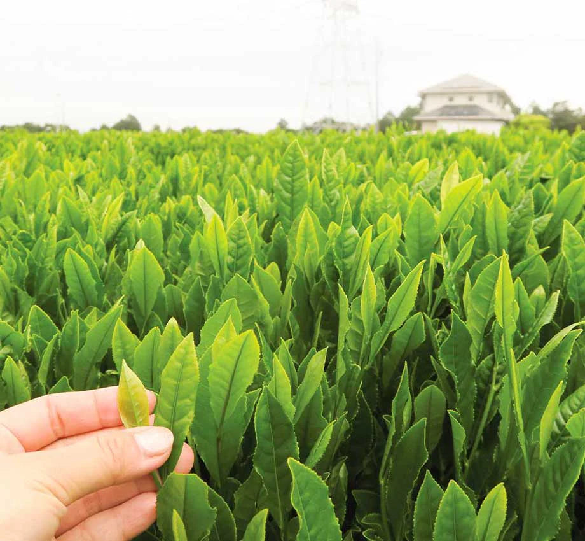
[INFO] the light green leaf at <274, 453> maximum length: 6.6 centimeters
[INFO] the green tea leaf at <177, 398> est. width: 1.7 centimeters
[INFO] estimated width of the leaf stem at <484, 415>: 0.3 centimeters
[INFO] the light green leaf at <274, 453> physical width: 2.1 centimeters
